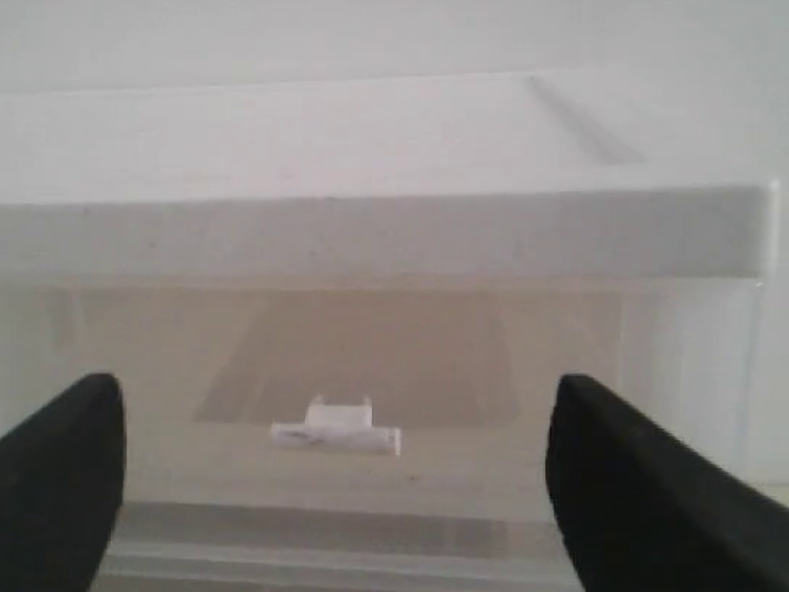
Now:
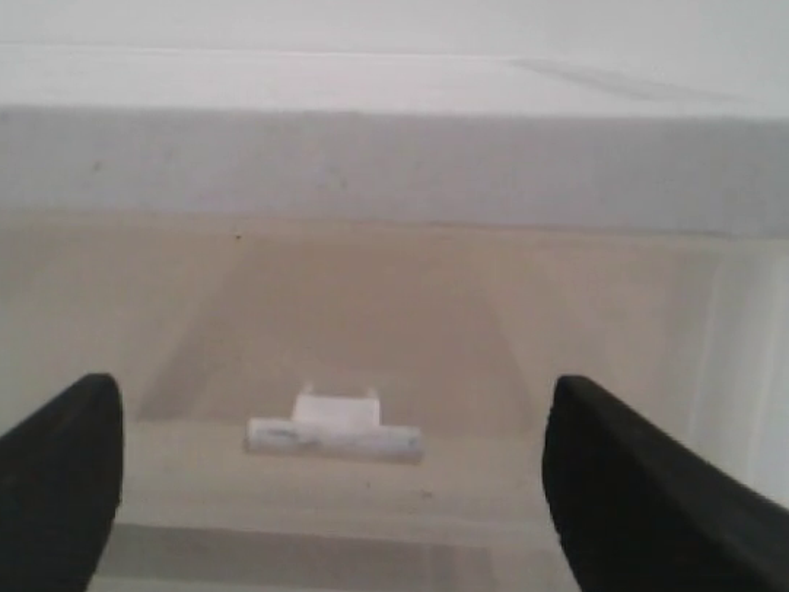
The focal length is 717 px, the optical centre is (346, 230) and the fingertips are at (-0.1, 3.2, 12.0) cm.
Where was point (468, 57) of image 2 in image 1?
[484, 78]
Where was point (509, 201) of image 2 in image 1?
[460, 255]
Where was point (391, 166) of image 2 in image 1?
[366, 235]
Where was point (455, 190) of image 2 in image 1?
[417, 250]
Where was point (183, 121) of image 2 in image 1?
[212, 207]
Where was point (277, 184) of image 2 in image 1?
[282, 251]
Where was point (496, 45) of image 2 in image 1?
[510, 64]
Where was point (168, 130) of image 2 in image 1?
[202, 213]
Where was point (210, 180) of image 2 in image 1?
[233, 249]
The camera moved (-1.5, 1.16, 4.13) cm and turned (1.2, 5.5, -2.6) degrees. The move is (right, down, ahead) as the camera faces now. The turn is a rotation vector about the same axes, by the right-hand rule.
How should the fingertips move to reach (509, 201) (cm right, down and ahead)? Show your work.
Same point in image 1: (460, 255)
Lens distortion: small
Corrected for the turn = (460, 255) rotated by (-1.2, -5.5, 2.6) degrees = (389, 273)
Shift in x = 389 − 509 = -120 px
Pixels from centre = 389 − 346 = 43 px
Depth = (focal length × move right − pixels from centre × move ahead) ÷ shift = (717 × (-1.5) − 43 × 4.13) ÷ (-120) = (-1075.5 − 177.59) ÷ (-120) = -1253.09 ÷ (-120) = 10.4 cm
Right of the camera = (x − centre x) × depth ÷ focal length = (509 − 346) × 10.4 ÷ 717 = 2.4 cm
Down from the camera = (y − centre y) × depth ÷ focal length = (201 − 230) × 10.4 ÷ 717 = -0.4 cm
Offset = (right, down, depth) − fingertips = (2.4, -0.4, 10.4) − (-0.1, 3.2, 12.0) = (2.5, -3.6, -1.6) cm
Would the fingertips close on that exact spot? no
